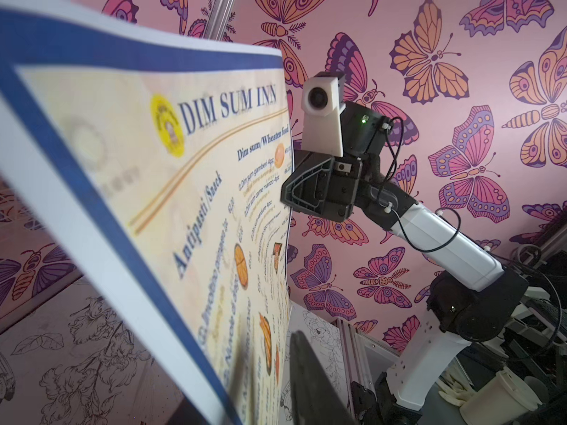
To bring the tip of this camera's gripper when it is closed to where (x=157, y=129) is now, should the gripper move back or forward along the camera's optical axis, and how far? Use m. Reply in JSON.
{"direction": "back", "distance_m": 0.040}

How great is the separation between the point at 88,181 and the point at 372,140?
340mm

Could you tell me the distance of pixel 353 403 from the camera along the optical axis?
624 mm

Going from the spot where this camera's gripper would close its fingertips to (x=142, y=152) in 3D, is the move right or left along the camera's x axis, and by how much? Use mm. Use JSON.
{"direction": "left", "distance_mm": 23}

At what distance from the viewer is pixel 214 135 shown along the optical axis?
8.5cm

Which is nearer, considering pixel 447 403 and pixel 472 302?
pixel 472 302

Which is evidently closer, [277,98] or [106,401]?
[277,98]

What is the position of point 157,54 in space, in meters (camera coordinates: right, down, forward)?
(-0.032, -0.038, 0.057)

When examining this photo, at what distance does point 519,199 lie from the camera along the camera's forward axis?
678 mm

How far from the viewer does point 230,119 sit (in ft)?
0.323

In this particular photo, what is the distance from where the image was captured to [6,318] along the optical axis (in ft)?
1.287

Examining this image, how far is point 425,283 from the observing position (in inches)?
30.93

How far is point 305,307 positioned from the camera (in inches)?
34.22

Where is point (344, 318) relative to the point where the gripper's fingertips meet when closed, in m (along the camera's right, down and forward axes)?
(0.217, 0.298, 0.768)

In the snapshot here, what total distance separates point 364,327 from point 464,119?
0.659 m

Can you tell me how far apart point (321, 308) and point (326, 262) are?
173 mm

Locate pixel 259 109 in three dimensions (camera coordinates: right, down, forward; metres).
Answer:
(-0.014, -0.054, 0.131)

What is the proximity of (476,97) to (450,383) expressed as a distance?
2.808 feet

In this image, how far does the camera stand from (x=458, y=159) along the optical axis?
2.170ft

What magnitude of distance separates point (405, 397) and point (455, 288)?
23.9 centimetres

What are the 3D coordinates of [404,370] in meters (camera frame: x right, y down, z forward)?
(0.240, 0.296, 0.506)

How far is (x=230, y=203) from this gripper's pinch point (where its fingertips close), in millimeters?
55

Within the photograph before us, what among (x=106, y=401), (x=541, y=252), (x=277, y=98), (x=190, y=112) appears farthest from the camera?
(x=541, y=252)

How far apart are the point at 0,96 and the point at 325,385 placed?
0.089 metres

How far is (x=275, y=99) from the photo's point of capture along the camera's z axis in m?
0.163

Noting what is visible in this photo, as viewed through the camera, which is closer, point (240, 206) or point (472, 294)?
point (240, 206)

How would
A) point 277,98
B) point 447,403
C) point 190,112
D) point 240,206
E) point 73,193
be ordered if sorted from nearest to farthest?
1. point 73,193
2. point 190,112
3. point 240,206
4. point 277,98
5. point 447,403
